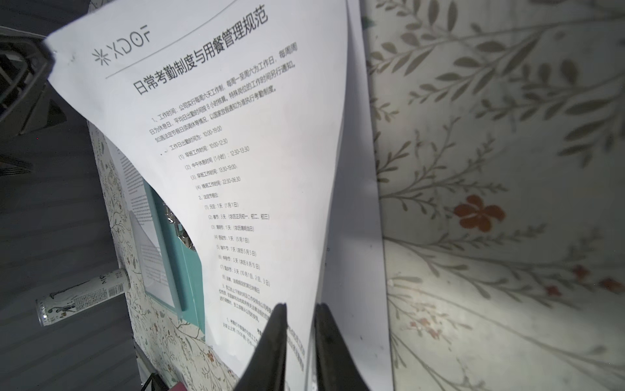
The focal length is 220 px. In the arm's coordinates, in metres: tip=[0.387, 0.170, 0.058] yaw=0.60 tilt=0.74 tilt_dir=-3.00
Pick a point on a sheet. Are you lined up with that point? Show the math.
Sheet: at (211, 87)
Where the gripper would land if it went straight down: (349, 270)
Error right in the image: about -0.092 m
Error up in the image: about 0.105 m
Image right, in the arm's axes = (cos(yaw), sin(yaw)) = (cos(0.60), sin(0.60)) = (0.825, 0.565)
Image up, in the arm's axes = (-sin(yaw), cos(yaw)) = (-0.565, 0.825)
Move = error right * image right + error up * image up = -0.092 * (0.825, 0.565) + 0.105 * (-0.565, 0.825) = (-0.135, 0.035) m
Goal = tip + move = (0.387, 0.170) + (-0.135, 0.035) = (0.252, 0.205) m
Distance to move = sqrt((-0.135)^2 + 0.035^2) = 0.139 m
Lined up (within 0.02 m)? 0.139 >= 0.02, so no
